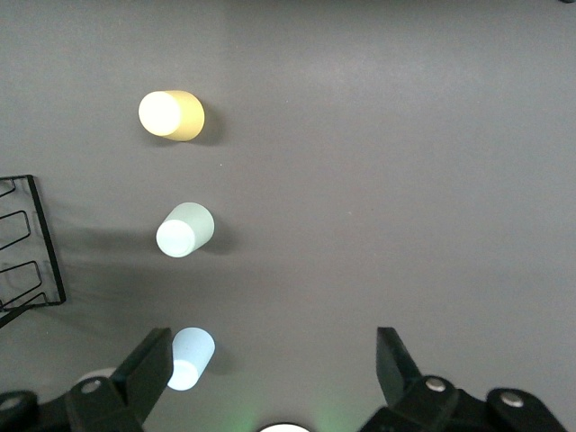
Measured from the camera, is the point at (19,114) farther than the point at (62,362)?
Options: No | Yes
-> No
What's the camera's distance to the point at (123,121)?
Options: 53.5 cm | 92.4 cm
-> 53.5 cm
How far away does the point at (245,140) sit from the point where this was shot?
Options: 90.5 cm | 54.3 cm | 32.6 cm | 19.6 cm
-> 54.3 cm
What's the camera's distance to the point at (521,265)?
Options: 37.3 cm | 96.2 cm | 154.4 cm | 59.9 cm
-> 59.9 cm
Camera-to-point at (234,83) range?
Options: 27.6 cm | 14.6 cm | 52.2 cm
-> 52.2 cm
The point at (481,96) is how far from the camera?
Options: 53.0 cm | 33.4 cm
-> 53.0 cm
